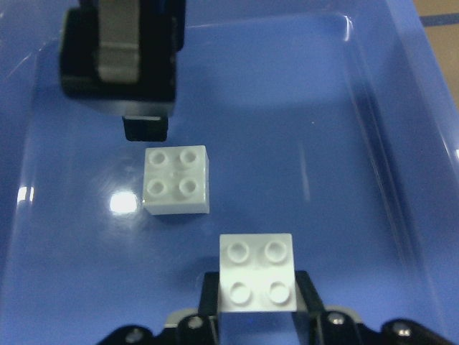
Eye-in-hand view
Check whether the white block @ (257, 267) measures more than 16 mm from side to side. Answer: yep
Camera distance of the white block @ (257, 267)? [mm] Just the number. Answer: 140
